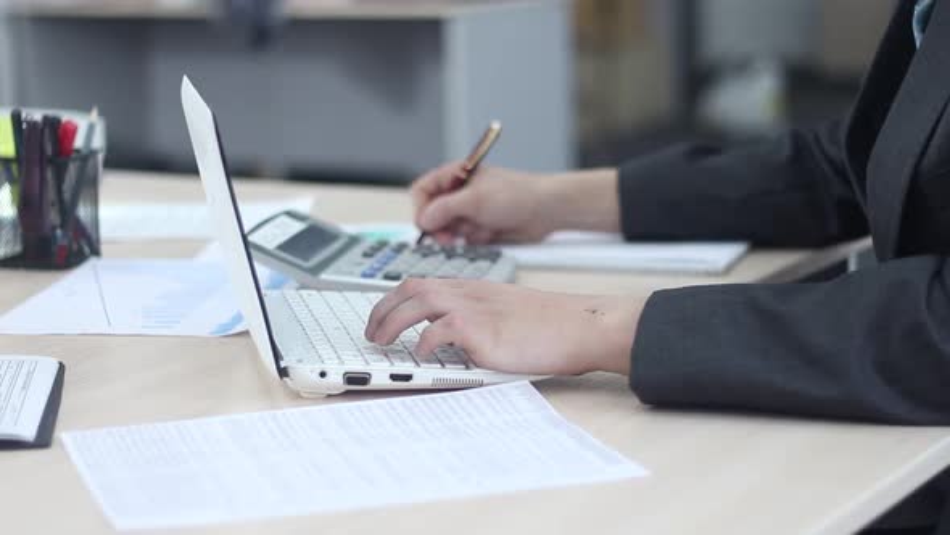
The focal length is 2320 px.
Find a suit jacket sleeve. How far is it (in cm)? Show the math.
Position in the image: (744, 194)
Edge pixels: (622, 197), (850, 187)
Apparent size = sqrt((850 - 622)**2 + (197 - 187)**2) = 228 px
Actual size ~ 16.3 cm
Depth = focal length * actual size / apparent size = 2320 * 16.3 / 228 = 165.9 cm
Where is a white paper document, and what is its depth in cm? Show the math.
Position in the image: (338, 456)
Edge pixels: (82, 476), (638, 466)
Apparent size = sqrt((638 - 82)**2 + (476 - 466)**2) = 556 px
Actual size ~ 28.3 cm
Depth = focal length * actual size / apparent size = 2320 * 28.3 / 556 = 118.1 cm
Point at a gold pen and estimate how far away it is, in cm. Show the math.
Position in the image: (472, 161)
Edge pixels: (417, 244), (499, 123)
Apparent size = sqrt((499 - 417)**2 + (244 - 123)**2) = 146 px
Actual size ~ 10.4 cm
Depth = focal length * actual size / apparent size = 2320 * 10.4 / 146 = 165.3 cm
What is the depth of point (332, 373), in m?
1.265
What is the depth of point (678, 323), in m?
1.273
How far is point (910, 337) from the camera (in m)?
1.242
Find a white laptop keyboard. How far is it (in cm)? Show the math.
Position in the image: (348, 334)
Edge pixels: (280, 294), (472, 366)
Apparent size = sqrt((472 - 280)**2 + (366 - 294)**2) = 205 px
Actual size ~ 11.8 cm
Depth = focal length * actual size / apparent size = 2320 * 11.8 / 205 = 133.5 cm
